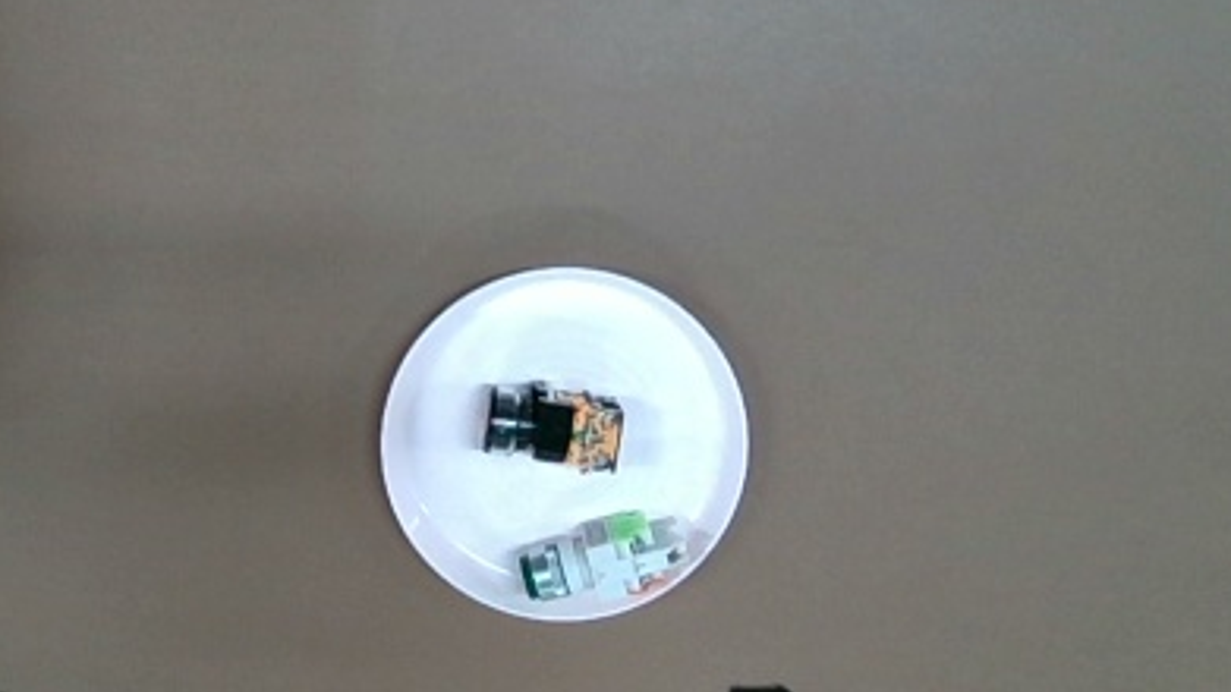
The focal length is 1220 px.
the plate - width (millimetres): 185
